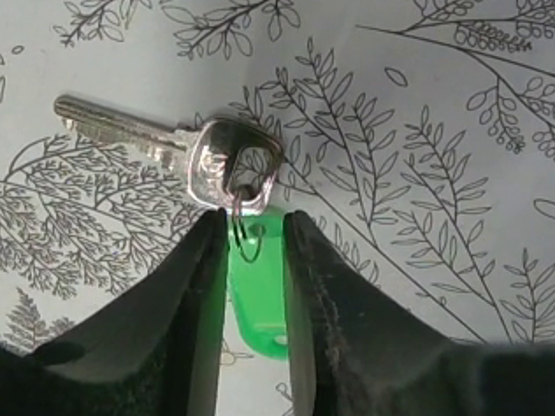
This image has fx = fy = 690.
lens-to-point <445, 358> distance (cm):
3.6
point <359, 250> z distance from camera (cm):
16.8
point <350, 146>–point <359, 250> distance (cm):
2.9
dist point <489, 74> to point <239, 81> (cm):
5.1
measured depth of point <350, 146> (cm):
15.1
